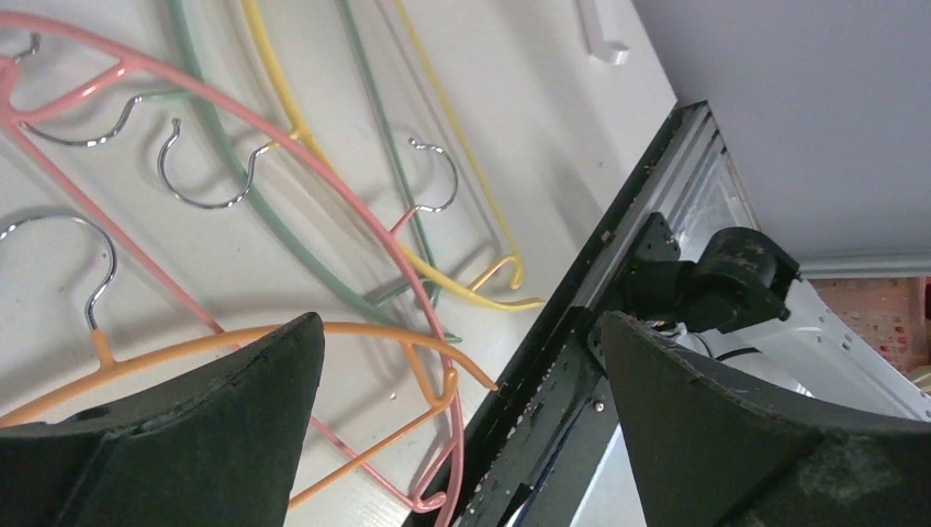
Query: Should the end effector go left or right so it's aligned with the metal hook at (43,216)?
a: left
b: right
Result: a
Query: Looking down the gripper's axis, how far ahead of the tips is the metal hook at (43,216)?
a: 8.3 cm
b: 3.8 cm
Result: a
